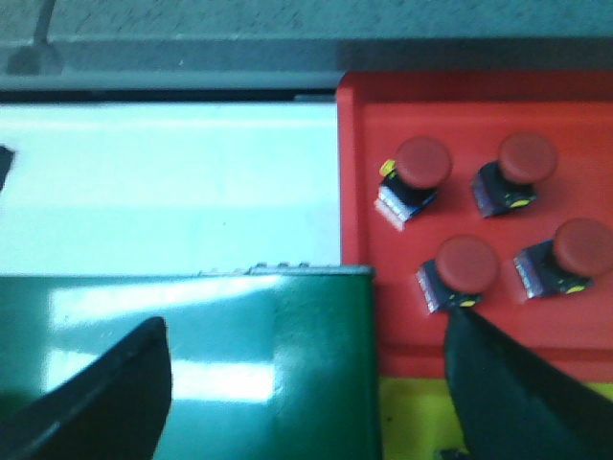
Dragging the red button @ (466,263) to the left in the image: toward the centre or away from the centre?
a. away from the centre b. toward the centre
b
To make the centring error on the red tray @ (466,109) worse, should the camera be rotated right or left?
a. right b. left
b
